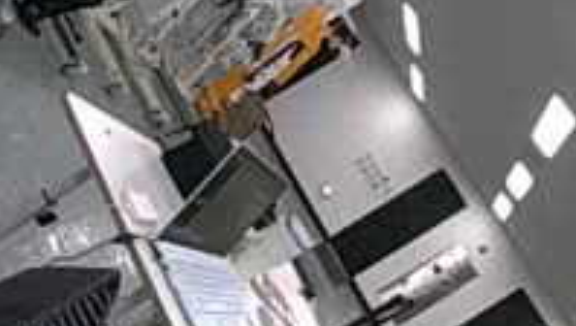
The range from the camera to pixel (359, 85) is 8.08 m.
The range from the camera to pixel (4, 16) is 2.97 m.
The depth of pixel (10, 181) is 2.40 m.
Measured point to point, pixel (4, 16) and pixel (522, 97) are 4.11 m apart.
As the crow flies, pixel (208, 74) to pixel (528, 53) is 3.33 m.
Of pixel (135, 109) and pixel (522, 97), the camera is farther from pixel (522, 97).
The estimated depth of pixel (208, 74) from the camera is 6.66 m.
